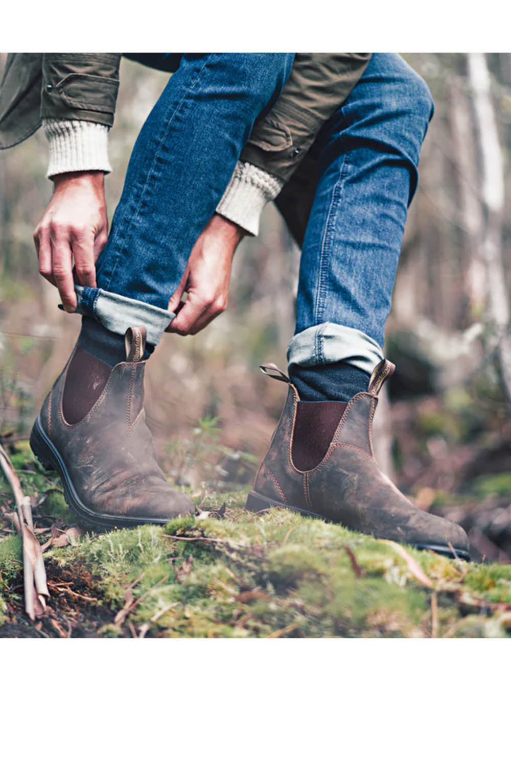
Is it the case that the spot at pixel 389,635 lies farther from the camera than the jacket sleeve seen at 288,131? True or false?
false
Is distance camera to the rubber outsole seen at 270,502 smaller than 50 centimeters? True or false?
false
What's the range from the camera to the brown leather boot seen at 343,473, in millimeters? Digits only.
1006
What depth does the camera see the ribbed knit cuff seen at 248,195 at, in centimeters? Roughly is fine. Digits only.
109
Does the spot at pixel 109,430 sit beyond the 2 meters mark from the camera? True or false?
false
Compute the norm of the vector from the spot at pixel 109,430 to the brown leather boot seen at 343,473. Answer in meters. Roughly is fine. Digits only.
0.28
